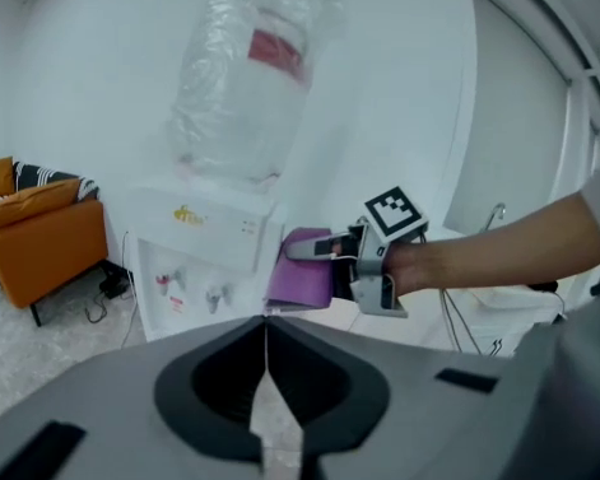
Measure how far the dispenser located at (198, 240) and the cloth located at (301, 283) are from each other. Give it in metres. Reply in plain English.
Measured point to point, the dispenser located at (198, 240) and the cloth located at (301, 283) are 0.184 metres apart.
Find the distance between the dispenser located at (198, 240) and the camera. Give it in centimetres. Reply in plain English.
From the viewpoint of this photo, the dispenser located at (198, 240) is 29.4 centimetres away.
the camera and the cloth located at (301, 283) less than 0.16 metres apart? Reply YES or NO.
NO
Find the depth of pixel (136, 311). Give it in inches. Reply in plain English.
Pixel (136, 311) lies at roughly 31.8 inches from the camera.
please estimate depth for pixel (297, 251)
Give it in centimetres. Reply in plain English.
Along the camera's viewing axis, pixel (297, 251) is 28.6 centimetres out.
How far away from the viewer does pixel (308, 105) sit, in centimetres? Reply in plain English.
Pixel (308, 105) lies at roughly 65.5 centimetres from the camera.
